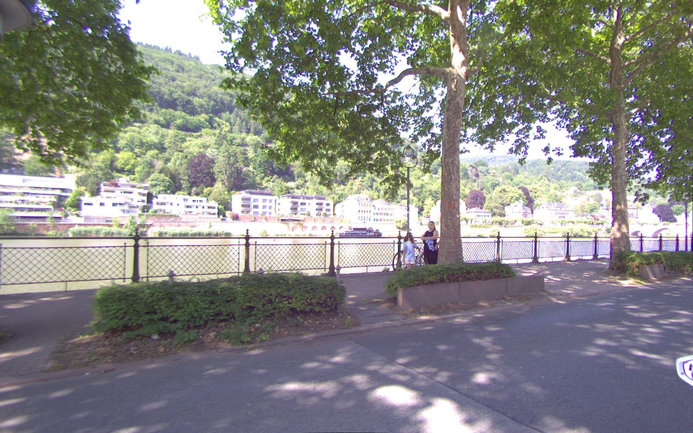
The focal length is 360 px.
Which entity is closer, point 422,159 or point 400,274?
point 400,274

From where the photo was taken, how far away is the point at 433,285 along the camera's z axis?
23.4 ft

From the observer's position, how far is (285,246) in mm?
9818

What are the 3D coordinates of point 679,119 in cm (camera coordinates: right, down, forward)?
(1301, -378, 1400)

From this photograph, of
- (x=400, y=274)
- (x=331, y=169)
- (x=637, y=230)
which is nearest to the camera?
(x=400, y=274)

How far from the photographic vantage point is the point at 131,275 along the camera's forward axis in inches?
315

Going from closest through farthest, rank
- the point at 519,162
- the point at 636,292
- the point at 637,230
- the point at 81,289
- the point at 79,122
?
1. the point at 81,289
2. the point at 636,292
3. the point at 79,122
4. the point at 519,162
5. the point at 637,230

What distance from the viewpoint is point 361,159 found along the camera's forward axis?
12915mm

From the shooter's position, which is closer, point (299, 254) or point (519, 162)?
point (299, 254)

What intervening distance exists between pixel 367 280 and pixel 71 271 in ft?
22.1

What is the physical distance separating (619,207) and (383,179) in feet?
27.9

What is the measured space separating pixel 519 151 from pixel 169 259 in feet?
56.7

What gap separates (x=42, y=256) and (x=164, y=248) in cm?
221

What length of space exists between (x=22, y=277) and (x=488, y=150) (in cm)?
2005

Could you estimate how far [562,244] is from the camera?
54.9ft

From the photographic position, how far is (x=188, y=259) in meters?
8.66

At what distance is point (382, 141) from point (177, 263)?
7.98 metres

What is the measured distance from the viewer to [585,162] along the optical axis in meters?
23.2

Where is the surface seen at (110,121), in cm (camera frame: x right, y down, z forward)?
(-649, -256, 965)

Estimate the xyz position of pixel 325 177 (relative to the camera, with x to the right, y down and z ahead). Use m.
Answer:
(-1.10, -1.81, 16.14)

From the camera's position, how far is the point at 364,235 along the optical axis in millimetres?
11106

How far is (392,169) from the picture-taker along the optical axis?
45.4 feet

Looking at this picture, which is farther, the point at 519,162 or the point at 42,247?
the point at 519,162
